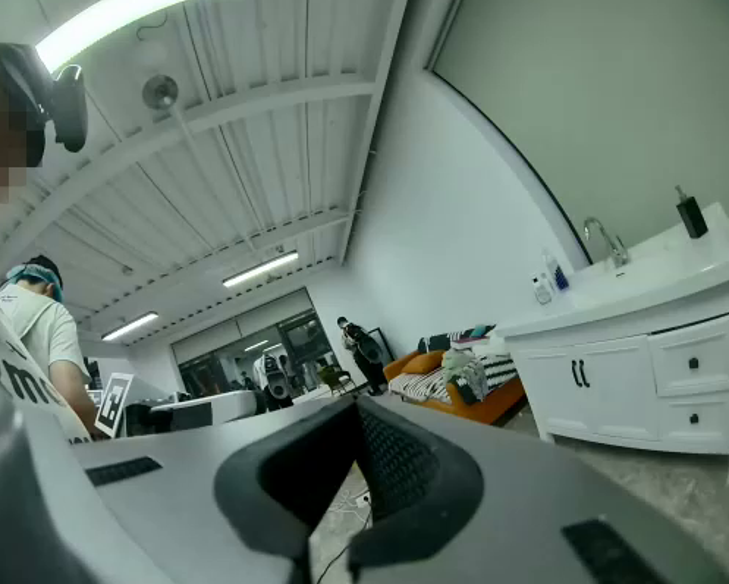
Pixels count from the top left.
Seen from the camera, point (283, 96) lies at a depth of 115.3 centimeters.
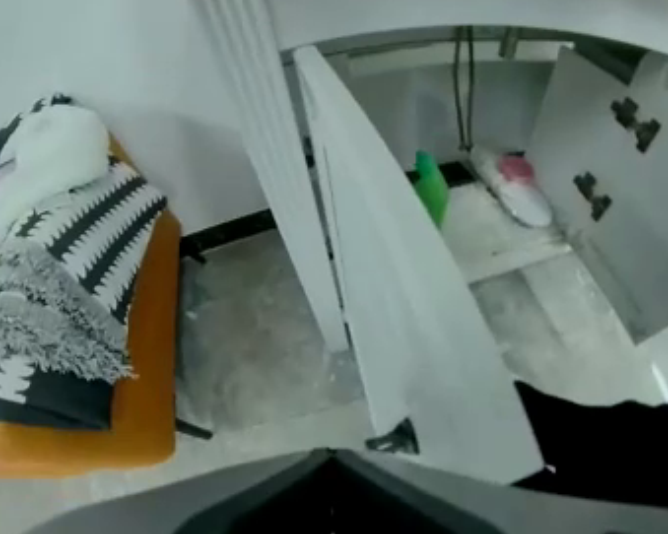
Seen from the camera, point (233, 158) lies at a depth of 74.9 centimeters.
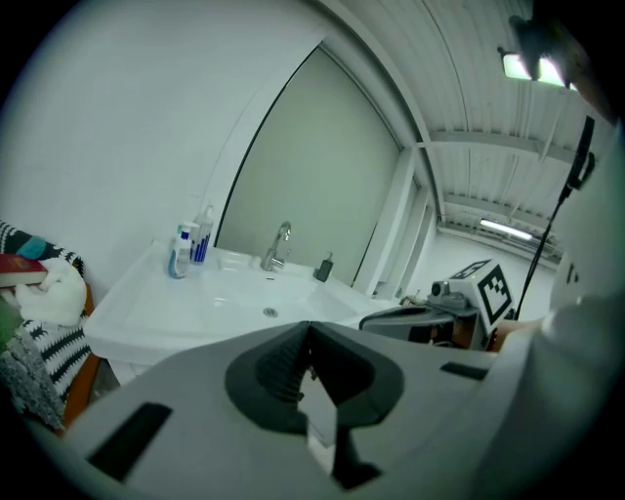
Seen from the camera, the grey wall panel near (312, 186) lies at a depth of 100.8 centimeters.
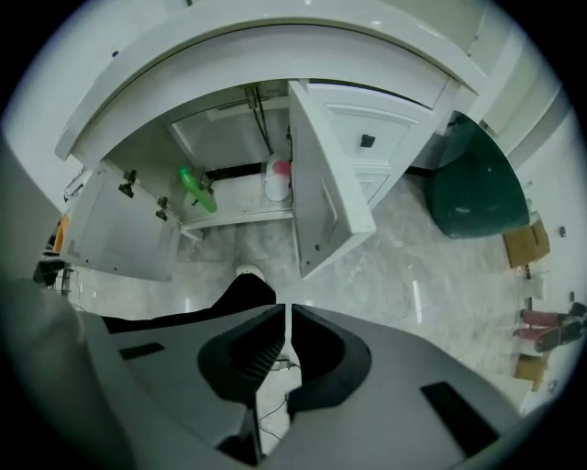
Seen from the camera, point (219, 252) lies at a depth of 73.3 centimeters.
